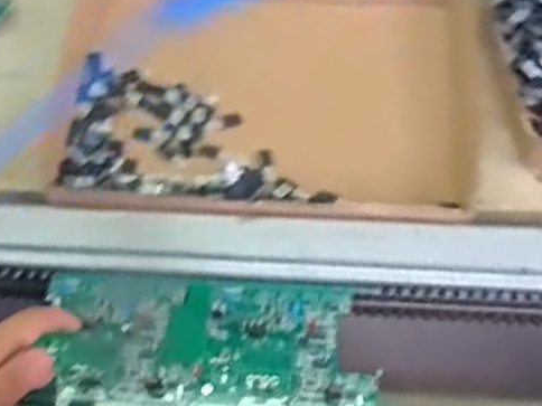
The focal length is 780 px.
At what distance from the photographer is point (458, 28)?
2.095ft

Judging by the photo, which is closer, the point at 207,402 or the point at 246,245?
the point at 207,402

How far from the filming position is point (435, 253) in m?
0.539

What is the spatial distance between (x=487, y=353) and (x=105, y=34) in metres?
0.411

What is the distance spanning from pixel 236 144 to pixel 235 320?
0.510 ft

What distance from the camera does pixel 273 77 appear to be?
628mm

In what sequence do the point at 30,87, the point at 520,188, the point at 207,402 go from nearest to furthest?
the point at 207,402, the point at 520,188, the point at 30,87

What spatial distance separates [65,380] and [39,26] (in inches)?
13.13

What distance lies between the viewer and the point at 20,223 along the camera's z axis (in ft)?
1.842

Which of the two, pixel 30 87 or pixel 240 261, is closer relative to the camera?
pixel 240 261

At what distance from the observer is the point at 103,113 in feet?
2.052

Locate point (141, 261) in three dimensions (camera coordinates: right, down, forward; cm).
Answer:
(-9.0, 4.0, 54.1)

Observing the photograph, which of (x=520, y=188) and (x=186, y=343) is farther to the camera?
(x=520, y=188)

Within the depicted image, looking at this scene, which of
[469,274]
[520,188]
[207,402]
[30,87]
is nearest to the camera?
[207,402]

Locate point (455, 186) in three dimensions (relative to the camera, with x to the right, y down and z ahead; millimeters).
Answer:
(141, -13, 598)

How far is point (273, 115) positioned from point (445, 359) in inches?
9.34

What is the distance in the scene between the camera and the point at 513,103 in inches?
24.40

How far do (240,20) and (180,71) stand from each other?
68 mm

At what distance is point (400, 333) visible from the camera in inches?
24.64

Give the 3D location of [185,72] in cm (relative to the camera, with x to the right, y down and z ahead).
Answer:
(-7.1, -10.9, 64.7)

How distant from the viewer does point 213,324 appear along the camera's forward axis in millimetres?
512

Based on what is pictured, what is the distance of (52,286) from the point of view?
0.537 metres

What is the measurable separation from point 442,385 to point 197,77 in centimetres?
31.8
